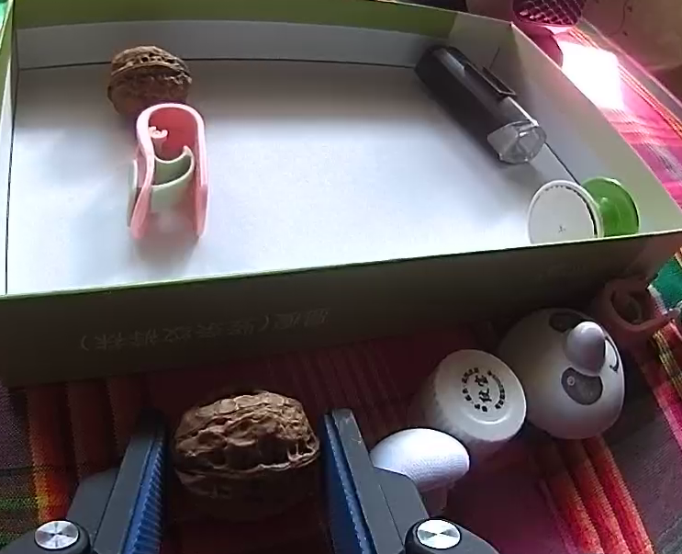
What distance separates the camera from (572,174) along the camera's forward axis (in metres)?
0.251

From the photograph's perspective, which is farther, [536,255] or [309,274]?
[536,255]

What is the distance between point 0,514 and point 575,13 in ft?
1.442

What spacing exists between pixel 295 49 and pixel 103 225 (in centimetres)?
12.9

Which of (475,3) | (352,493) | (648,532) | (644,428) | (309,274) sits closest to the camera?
(352,493)

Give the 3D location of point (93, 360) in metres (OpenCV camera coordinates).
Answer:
(-0.056, 0.019, 0.118)

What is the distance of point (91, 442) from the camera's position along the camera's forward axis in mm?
117

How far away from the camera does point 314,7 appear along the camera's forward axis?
225 mm

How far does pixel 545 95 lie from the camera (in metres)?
0.257

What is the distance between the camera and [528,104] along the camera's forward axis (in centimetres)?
26.9

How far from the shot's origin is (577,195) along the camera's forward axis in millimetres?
180

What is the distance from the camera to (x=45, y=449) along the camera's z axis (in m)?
0.112

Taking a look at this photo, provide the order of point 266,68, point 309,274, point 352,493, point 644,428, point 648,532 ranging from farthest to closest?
point 266,68 > point 644,428 > point 648,532 > point 309,274 > point 352,493

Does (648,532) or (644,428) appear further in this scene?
(644,428)

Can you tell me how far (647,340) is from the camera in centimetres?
19.8

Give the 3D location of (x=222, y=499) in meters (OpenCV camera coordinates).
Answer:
(-0.022, 0.044, 0.104)

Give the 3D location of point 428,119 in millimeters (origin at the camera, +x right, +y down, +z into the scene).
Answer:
(40, -69, 243)

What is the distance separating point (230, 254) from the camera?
16.3 centimetres

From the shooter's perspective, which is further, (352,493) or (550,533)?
(550,533)

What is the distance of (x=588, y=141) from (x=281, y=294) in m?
0.185

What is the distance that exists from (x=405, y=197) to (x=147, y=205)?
9.4 centimetres

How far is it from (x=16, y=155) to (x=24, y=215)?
2.9 cm

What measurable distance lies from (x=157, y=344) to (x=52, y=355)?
0.079 feet
